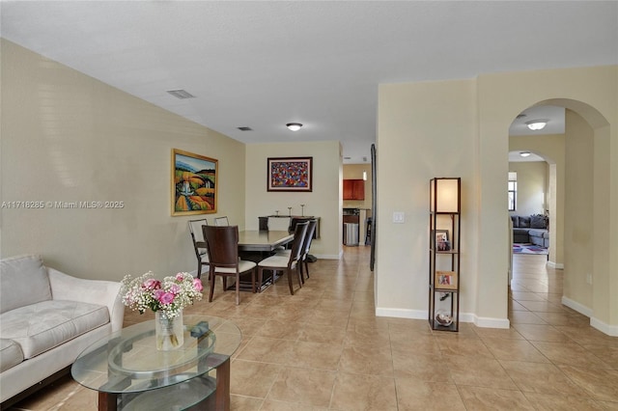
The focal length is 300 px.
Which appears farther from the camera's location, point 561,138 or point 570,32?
point 561,138

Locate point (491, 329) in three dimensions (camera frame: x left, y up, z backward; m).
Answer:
(-1.87, -1.27, -3.06)

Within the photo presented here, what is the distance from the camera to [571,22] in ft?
7.33

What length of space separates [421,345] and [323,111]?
10.9 feet

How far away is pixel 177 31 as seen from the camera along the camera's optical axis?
235 centimetres

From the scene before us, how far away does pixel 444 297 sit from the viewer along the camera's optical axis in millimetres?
3225

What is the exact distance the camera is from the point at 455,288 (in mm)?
3035

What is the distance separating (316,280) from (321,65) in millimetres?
3317

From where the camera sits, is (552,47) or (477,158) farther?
(477,158)

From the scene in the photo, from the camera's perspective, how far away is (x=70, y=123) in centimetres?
300

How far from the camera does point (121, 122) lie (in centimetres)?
363

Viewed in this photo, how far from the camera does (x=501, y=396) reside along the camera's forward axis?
1997 millimetres

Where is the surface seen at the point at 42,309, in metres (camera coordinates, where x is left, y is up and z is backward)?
(2.01, -0.78, -2.25)

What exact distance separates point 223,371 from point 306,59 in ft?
8.59

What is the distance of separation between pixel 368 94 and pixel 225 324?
306cm

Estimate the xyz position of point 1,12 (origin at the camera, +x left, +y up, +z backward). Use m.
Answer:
(2.18, 1.37, -2.12)

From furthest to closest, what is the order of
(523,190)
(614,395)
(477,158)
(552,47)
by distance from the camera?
(523,190) > (477,158) > (552,47) > (614,395)

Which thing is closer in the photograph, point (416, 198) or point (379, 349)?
point (379, 349)

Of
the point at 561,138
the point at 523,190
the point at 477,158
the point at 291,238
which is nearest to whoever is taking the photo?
the point at 477,158

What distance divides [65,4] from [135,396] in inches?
101

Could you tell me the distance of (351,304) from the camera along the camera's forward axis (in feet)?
12.5

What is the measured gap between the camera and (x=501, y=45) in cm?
256

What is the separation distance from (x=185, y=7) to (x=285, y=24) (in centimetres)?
70
